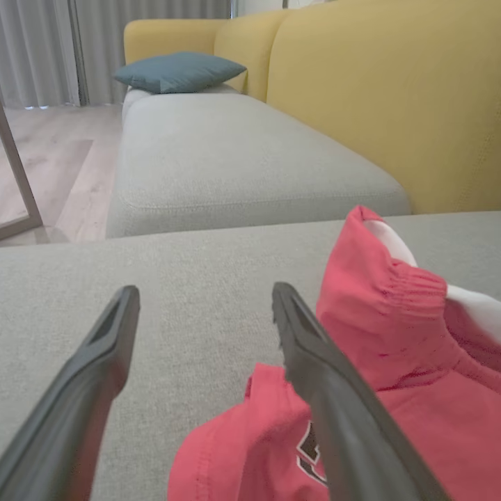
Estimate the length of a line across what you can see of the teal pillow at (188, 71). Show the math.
Real span ≈ 63.8 cm
Edges: (114, 76), (245, 68)
Apparent span = √((245 − 114)² + (76 − 68)²) = 131 px
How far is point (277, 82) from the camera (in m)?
1.332
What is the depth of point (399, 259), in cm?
15.8
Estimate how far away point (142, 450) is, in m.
0.186
